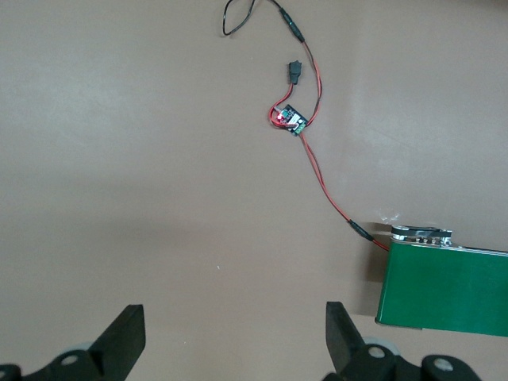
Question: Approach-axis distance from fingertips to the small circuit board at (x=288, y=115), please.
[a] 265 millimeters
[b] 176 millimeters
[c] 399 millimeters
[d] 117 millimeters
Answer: c

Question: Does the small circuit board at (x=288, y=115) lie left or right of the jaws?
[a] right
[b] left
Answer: a

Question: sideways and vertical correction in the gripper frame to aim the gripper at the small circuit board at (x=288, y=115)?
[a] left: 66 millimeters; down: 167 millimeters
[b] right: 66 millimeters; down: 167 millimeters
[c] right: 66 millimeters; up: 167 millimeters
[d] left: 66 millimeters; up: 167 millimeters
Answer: c

